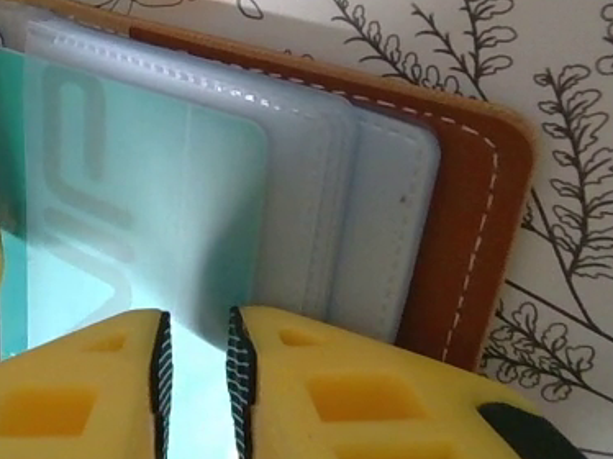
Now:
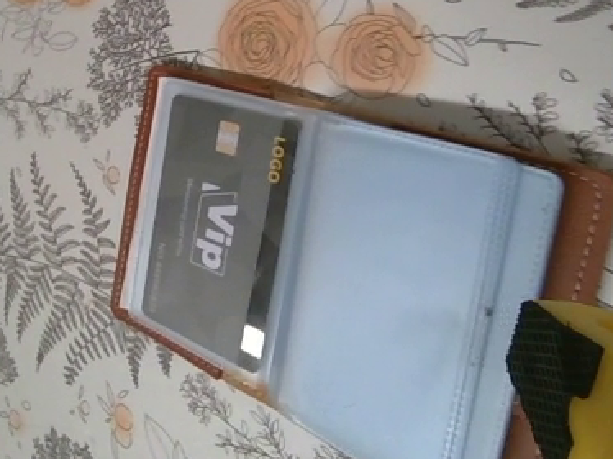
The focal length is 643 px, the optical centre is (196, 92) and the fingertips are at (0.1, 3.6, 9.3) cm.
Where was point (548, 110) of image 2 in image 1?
[495, 22]
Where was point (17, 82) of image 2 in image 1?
out of view
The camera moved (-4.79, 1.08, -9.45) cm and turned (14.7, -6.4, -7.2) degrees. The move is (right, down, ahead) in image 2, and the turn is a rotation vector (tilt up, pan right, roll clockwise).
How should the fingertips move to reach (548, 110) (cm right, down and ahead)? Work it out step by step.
Same point in image 1: (495, 22)
Lens distortion: small
With the camera's turn undone = (495, 22) rotated by (-14.7, 6.4, 7.2) degrees = (589, 235)
Parallax in y = 235 − 110 = 125 px
Pixels from centre = 235 − 92 = 143 px
Depth = (focal length × move down − pixels from centre × move ahead) ÷ parallax = (643 × 1.08 − 143 × (-9.45)) ÷ 125 = (694.44 − (-1351.35)) ÷ 125 = 2045.79 ÷ 125 = 16.4 cm
Right of the camera = (x − centre x) × depth ÷ focal length = (548 − 196) × 16.4 ÷ 643 = 9.0 cm
Down from the camera = (y − centre y) × depth ÷ focal length = (110 − 92) × 16.4 ÷ 643 = 0.5 cm
Offset = (right, down, depth) − fingertips = (9.0, 0.5, 16.4) − (0.1, 3.6, 9.3) = (8.9, -3.1, 7.1) cm
Would the fingertips close on that exact spot? no
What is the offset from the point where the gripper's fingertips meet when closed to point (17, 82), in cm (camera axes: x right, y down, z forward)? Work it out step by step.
Same point in image 1: out of view, so can't triangulate
Depth by eye ≈ 31.6 cm
Right of the camera = (x − centre x) × depth ÷ focal length = (17 − 196) × 31.6 ÷ 643 = -8.8 cm
Down from the camera = (y − centre y) × depth ÷ focal length = (82 − 92) × 31.6 ÷ 643 = -0.5 cm
Offset = (right, down, depth) − fingertips = (-8.8, -0.5, 31.6) − (0.1, 3.6, 9.3) = (-8.9, -4.1, 22.3) cm
Would the fingertips close on that exact spot? no
